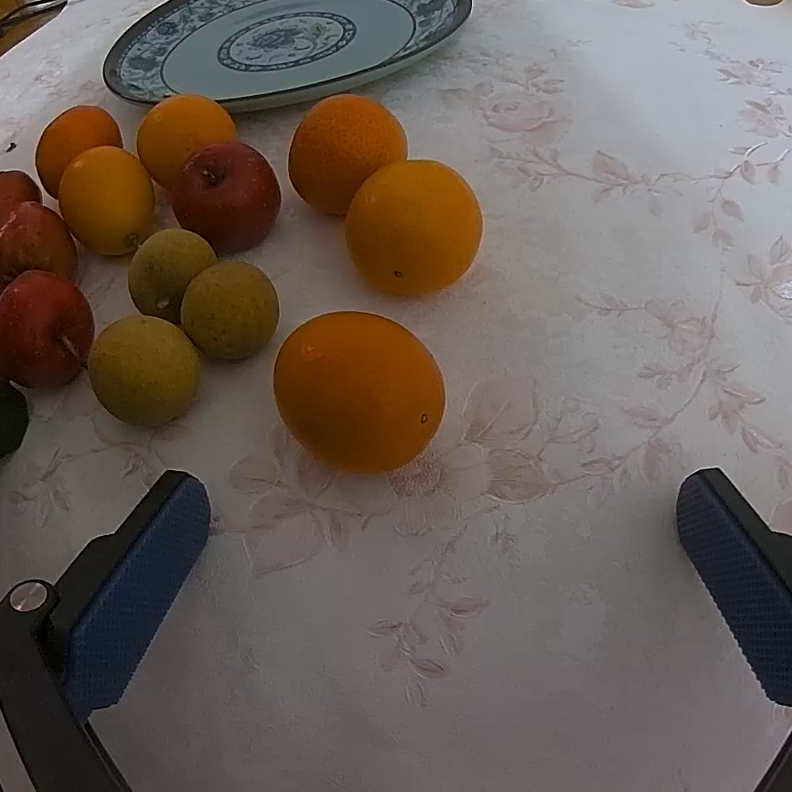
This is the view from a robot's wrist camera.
I'm trying to figure out if the blue patterned plate or the orange at (x=358, y=386) is closer to the camera. Which?
Answer:
The orange
In this image, is the orange at (x=358, y=386) narrower than 2 inches?
Answer:
Yes
How far from the orange at (x=358, y=386) is the blue patterned plate at (x=297, y=31), in inches?
Answer:
8 inches
Let me know the depth of the white flowered cloth. [inches]
Answer:
4 inches
